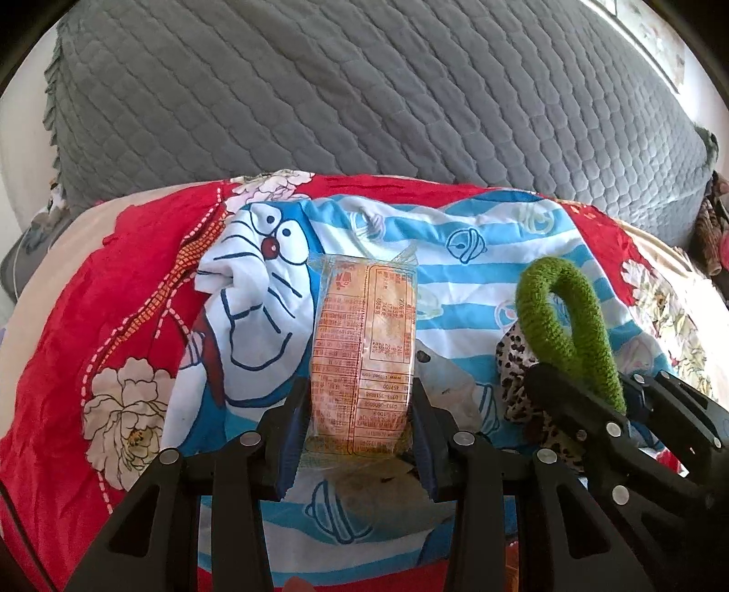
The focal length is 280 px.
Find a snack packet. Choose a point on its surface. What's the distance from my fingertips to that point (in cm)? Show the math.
Where the fingertips would meet: pixel (360, 385), depth: about 13.1 cm
Snack packet: pixel (364, 345), depth: about 10.2 cm
Forward = object depth - fingertip depth = 10.2 - 13.1 = -2.9 cm
Right of the fingertips: about 0.2 cm
Down from the fingertips: about -2.2 cm
Total distance = sqrt(forward^2 + right^2 + down^2) = sqrt((-2.9)^2 + 0.2^2 + (-2.2)^2) = 3.6 cm
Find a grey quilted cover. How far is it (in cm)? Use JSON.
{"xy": [342, 91], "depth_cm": 31.1}
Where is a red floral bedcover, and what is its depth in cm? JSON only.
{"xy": [136, 273], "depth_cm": 19.9}
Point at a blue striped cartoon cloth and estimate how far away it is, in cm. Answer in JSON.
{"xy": [455, 283], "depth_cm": 21.9}
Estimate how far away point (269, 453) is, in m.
0.070
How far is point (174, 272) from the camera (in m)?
0.191
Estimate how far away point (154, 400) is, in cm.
14.0
